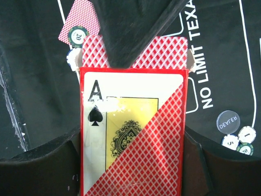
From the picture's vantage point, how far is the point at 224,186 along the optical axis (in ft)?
0.192

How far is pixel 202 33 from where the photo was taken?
0.347 meters

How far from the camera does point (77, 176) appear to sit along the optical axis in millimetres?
104

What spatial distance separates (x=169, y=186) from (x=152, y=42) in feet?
0.283

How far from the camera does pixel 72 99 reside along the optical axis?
0.343 meters

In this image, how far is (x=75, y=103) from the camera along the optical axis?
343 mm

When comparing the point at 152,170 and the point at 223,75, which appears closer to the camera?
the point at 152,170

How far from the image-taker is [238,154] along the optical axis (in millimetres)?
73

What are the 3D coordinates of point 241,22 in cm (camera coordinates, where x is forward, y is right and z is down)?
(35.0, 22.4, -15.2)

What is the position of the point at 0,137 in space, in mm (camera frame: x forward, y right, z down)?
(339, -249, 74)

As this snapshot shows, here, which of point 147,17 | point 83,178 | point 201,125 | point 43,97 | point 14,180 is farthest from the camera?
point 201,125

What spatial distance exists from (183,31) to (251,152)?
0.295 meters

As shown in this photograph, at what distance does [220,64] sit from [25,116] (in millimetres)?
397

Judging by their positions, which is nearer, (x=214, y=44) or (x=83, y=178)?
(x=83, y=178)

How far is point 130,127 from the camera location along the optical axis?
0.345 ft

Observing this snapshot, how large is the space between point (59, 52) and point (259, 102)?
16.53 inches

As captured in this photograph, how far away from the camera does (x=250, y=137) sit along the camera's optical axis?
37.0 cm
